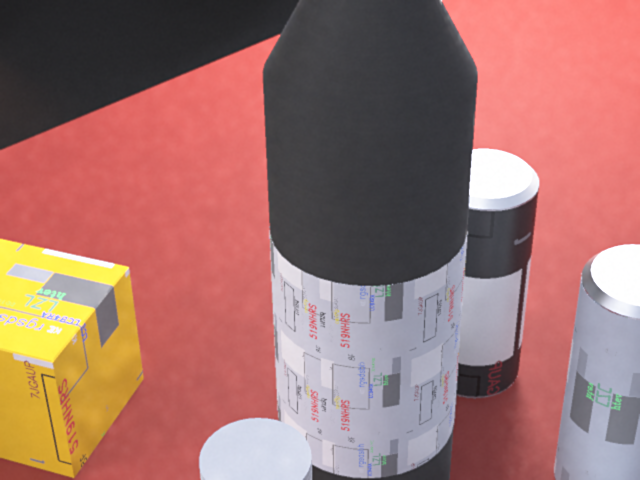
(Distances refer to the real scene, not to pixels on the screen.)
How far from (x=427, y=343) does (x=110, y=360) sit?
0.193m

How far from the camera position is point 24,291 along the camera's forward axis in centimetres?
62.8

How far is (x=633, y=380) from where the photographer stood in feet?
1.796

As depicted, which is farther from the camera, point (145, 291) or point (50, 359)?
point (145, 291)

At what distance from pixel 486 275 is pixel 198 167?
0.313 meters

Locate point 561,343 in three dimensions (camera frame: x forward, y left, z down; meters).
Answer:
(0.712, -0.141, 0.060)

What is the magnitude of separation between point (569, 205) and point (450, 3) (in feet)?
1.065

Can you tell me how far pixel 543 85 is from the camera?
0.963 m

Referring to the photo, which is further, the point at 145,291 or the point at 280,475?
the point at 145,291

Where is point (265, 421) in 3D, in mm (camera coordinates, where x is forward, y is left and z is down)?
(336, 15, 50)

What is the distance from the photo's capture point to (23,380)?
0.599 m

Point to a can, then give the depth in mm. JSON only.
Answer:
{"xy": [496, 272], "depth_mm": 619}

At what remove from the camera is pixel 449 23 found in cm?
47.8

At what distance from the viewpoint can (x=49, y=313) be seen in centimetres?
61.3

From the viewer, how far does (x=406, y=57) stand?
0.461 metres

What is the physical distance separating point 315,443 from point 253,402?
0.356 feet

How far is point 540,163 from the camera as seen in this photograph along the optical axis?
0.870 m

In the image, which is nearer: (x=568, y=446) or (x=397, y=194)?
(x=397, y=194)
